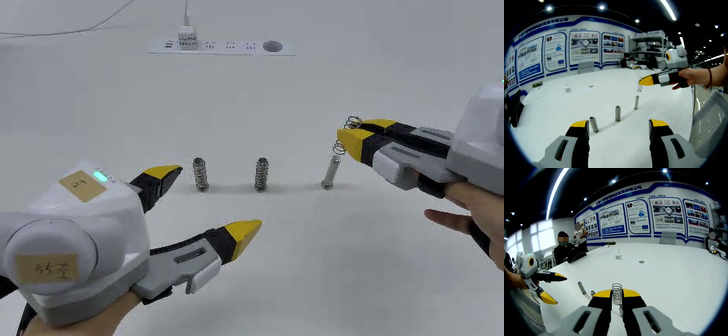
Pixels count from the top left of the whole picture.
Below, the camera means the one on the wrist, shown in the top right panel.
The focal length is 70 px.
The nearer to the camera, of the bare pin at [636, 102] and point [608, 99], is the bare pin at [636, 102].
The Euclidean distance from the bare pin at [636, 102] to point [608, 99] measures fifteen centimetres.
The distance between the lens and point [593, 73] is ninety-nine centimetres.
